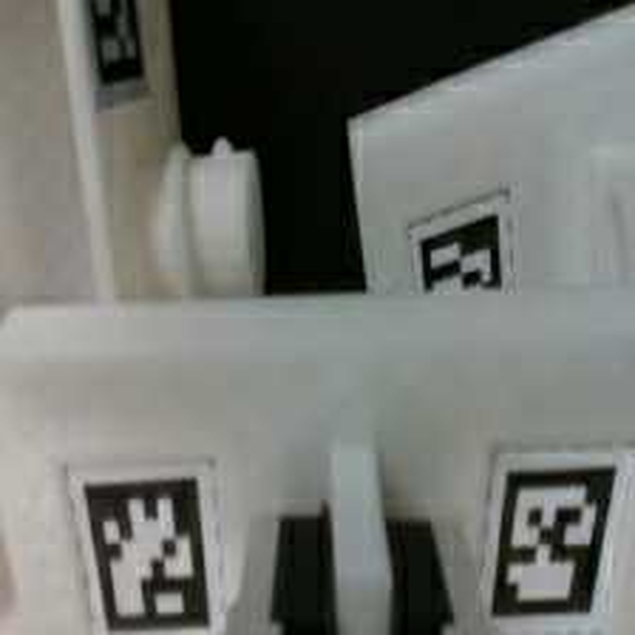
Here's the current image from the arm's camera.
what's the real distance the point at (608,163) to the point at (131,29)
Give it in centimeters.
I get 11 cm.
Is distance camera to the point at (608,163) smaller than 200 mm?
Yes
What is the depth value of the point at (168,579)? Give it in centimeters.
Roughly 8 cm from the viewpoint.
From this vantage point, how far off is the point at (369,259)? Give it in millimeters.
119 mm, roughly.
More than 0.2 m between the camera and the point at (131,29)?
No
